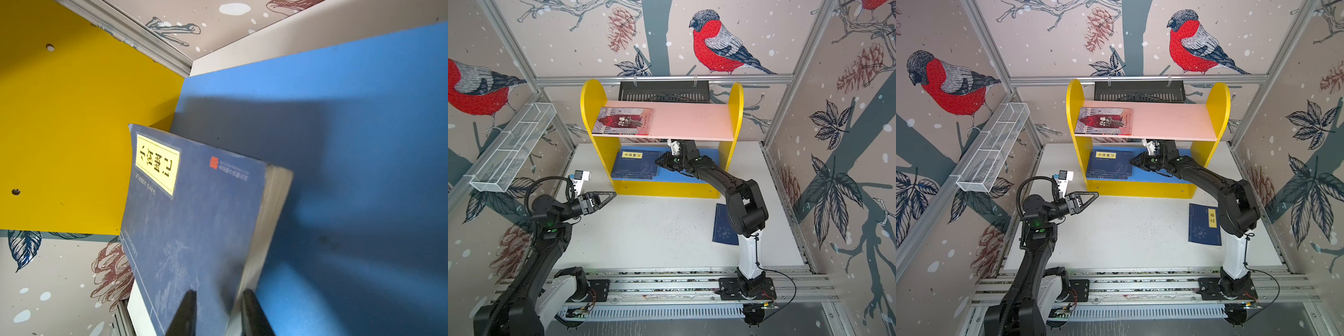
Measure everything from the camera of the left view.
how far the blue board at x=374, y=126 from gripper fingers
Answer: roughly 4.0 inches
